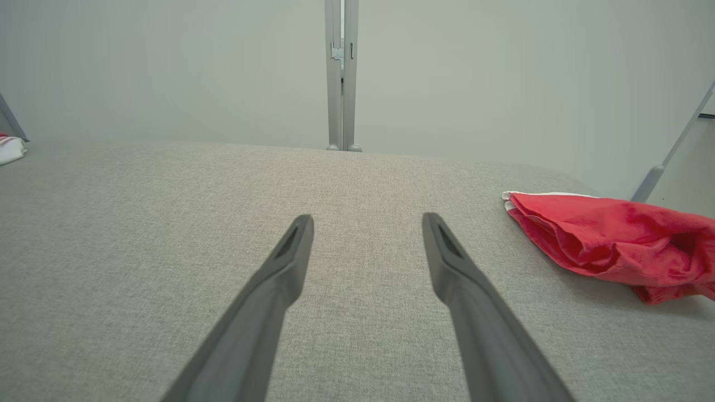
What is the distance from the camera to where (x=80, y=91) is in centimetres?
69.9

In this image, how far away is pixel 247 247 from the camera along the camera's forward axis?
244mm

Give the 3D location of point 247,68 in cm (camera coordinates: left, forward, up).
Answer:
(27.2, 68.0, 32.6)

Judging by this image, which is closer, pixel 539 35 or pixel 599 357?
pixel 599 357

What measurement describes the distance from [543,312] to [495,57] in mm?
656

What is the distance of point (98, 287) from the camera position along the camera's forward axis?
0.672 ft

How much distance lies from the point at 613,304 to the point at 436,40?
2.066ft

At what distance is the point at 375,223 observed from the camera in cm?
27.9

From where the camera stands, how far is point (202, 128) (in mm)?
758

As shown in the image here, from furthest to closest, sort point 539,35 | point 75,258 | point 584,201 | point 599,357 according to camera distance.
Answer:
1. point 539,35
2. point 584,201
3. point 75,258
4. point 599,357

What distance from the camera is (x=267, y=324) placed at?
6.8 cm

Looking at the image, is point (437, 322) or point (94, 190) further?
point (94, 190)

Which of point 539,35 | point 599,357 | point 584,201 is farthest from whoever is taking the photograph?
point 539,35

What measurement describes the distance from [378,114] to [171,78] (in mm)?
539

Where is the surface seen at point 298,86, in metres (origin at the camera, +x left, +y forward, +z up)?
(0.147, 0.703, 0.289)

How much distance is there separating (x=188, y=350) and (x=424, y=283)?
6.78 inches

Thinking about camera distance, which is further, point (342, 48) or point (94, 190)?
point (342, 48)

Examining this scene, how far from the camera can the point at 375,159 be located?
42.8cm

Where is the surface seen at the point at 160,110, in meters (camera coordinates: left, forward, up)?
(0.531, 0.732, 0.241)

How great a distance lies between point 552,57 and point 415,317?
766 mm

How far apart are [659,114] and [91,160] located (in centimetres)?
127.7

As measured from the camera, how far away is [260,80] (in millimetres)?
694

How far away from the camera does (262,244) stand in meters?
0.247
